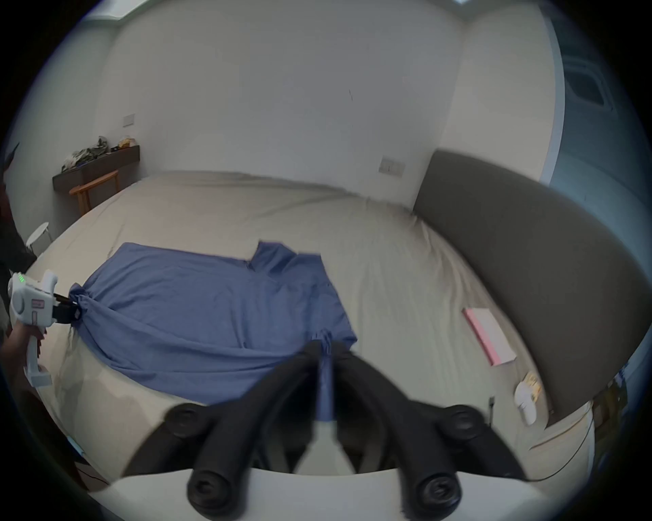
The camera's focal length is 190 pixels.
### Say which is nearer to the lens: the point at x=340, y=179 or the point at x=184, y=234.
The point at x=184, y=234.

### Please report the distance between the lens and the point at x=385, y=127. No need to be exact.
100 cm.

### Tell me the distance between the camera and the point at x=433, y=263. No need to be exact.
69 cm.

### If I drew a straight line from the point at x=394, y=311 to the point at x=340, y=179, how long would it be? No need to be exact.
102 cm.

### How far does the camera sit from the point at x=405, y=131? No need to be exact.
101 cm.

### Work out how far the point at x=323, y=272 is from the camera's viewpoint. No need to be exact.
51 cm.

